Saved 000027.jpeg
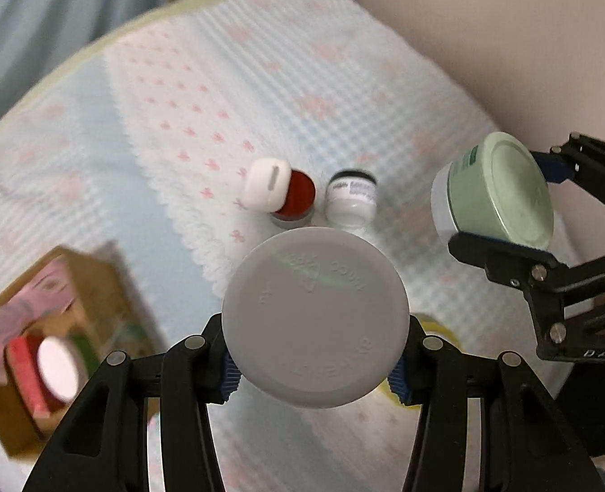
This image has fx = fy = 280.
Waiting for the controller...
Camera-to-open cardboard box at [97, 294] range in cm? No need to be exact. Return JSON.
{"result_cm": 21}
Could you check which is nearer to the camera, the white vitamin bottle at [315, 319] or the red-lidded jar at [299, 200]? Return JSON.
{"result": "white vitamin bottle"}
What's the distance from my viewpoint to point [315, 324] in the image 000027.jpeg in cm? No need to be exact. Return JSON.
{"result_cm": 8}
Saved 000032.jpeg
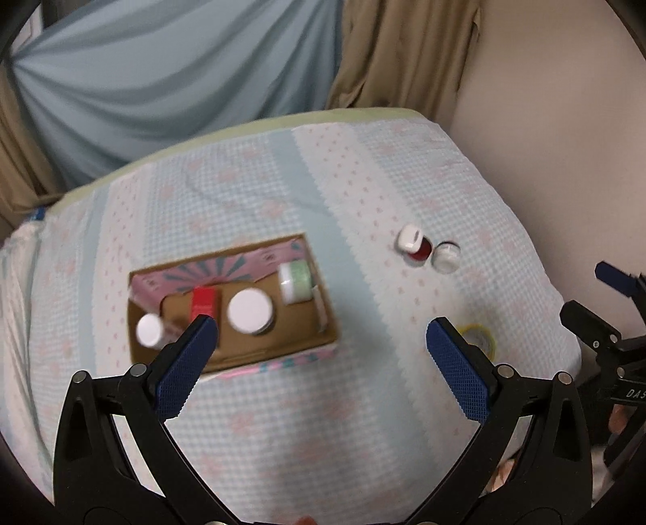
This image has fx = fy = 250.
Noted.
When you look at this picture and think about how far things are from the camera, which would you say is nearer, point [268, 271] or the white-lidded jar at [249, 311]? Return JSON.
{"result": "white-lidded jar at [249, 311]"}
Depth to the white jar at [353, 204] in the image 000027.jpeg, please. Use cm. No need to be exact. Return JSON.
{"result_cm": 28}
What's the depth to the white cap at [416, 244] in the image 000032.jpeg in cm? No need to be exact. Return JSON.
{"result_cm": 46}
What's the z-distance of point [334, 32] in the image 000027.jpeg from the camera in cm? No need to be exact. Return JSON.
{"result_cm": 40}
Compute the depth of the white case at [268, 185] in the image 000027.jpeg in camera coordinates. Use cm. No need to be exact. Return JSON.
{"result_cm": 27}
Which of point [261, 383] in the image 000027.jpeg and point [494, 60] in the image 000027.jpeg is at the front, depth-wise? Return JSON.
{"result": "point [261, 383] in the image 000027.jpeg"}
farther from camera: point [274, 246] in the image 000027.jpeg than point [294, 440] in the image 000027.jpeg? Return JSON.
{"result": false}
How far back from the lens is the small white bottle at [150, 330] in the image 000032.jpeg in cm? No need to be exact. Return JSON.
{"result_cm": 30}
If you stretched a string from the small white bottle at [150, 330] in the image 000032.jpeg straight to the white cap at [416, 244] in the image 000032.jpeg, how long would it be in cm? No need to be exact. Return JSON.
{"result_cm": 49}
